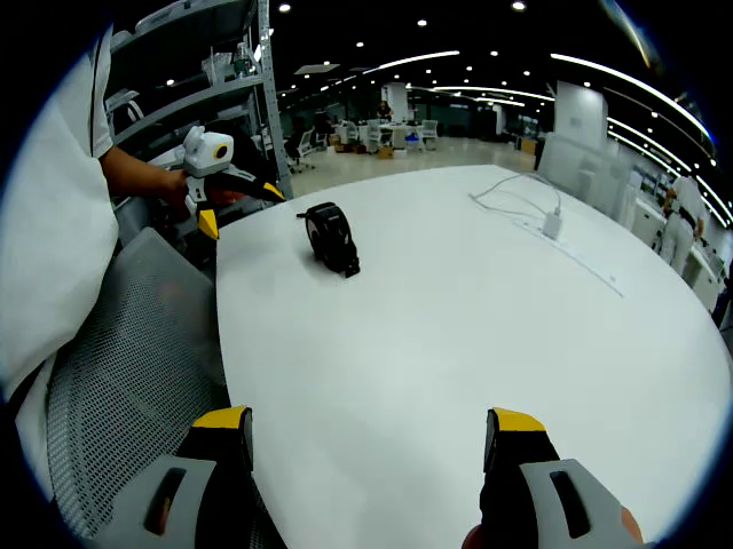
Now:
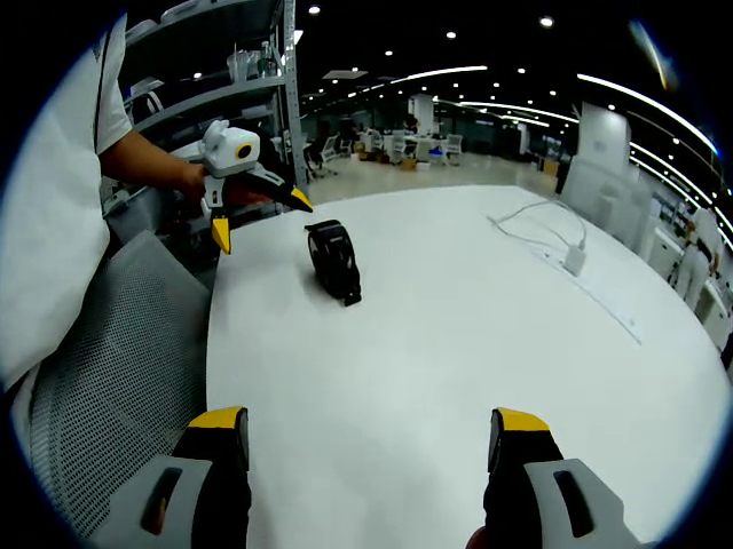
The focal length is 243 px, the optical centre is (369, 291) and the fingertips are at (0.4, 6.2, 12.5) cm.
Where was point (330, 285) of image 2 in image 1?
[329, 260]
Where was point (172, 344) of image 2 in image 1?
[184, 333]
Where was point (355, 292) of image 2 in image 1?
[354, 264]
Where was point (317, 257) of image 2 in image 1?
[316, 237]
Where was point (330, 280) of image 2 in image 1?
[329, 257]
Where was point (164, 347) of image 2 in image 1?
[177, 336]
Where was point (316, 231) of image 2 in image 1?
[314, 213]
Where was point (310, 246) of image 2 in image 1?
[309, 227]
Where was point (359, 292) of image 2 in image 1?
[358, 264]
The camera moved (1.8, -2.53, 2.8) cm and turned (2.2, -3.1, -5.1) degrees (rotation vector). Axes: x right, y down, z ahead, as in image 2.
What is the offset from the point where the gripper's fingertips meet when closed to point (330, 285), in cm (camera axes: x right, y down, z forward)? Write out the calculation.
Match in image 1: (329, 260)
Lens distortion: small
With the camera's turn undone = (329, 260) rotated by (-2.2, 3.1, 5.1) degrees = (345, 267)
Parallax in y = 267 − 285 = -18 px
Pixels from centre = 267 − 291 = -24 px
Depth = (focal length × move down − pixels from centre × move ahead) ÷ parallax = (243 × (-2.53) − (-24) × 2.8) ÷ (-18) = (-614.79 − (-67.2)) ÷ (-18) = -547.59 ÷ (-18) = 30.4 cm
Right of the camera = (x − centre x) × depth ÷ focal length = (330 − 369) × 30.4 ÷ 243 = -4.9 cm
Down from the camera = (y − centre y) × depth ÷ focal length = (285 − 291) × 30.4 ÷ 243 = -0.8 cm
Offset = (right, down, depth) − fingertips = (-4.9, -0.8, 30.4) − (0.4, 6.2, 12.5) = (-5.3, -7.0, 17.9) cm
Between the fingers? no
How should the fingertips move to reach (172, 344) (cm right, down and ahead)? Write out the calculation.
Match in image 1: (184, 333)
Lens distortion: too large to triangulate
Depth by eye ≈ 22.4 cm
Right of the camera ≈ -24.6 cm
Down from the camera ≈ 6.7 cm
Offset = (right, down, depth) − fingertips = (-24.6, 6.7, 22.4) − (0.4, 6.2, 12.5) = (-25.0, 0.5, 9.9) cm
Between the fingers? no
